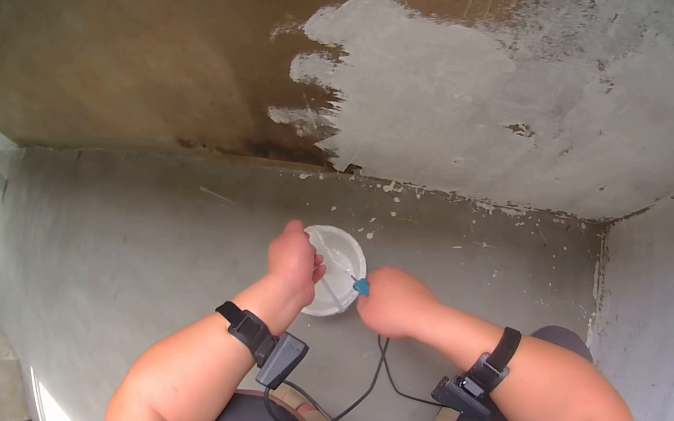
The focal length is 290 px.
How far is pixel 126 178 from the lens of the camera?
2.591 feet

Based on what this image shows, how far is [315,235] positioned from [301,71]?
0.922ft

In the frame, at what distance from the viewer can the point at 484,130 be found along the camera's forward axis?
399 mm

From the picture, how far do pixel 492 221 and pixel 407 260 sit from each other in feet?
0.811

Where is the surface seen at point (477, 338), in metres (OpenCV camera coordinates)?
(0.142, 0.133, 0.250)

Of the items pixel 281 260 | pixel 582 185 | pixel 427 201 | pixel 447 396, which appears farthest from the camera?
pixel 427 201

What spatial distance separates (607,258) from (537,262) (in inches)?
10.51

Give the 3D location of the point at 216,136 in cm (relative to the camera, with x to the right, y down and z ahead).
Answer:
(-28.0, -17.1, 61.0)

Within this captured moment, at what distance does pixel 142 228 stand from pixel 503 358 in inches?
36.30

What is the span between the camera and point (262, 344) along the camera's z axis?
0.288 m

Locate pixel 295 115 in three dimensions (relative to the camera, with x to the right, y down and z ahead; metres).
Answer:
(-0.075, -0.165, 0.485)

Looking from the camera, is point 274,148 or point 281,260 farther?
point 274,148

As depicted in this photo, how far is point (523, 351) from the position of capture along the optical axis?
0.217 metres

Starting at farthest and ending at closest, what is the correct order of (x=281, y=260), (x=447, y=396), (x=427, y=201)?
(x=427, y=201), (x=281, y=260), (x=447, y=396)

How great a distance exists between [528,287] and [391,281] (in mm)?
520

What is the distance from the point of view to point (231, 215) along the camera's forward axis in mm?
723

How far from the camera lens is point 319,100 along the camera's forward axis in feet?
1.420

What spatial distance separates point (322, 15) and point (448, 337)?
0.371 m

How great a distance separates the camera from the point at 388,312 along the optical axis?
30.2cm

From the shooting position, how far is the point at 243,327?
27.9cm

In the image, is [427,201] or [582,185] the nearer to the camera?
[582,185]

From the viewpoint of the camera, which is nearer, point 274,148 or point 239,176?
point 274,148

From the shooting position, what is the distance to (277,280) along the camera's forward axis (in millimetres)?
331
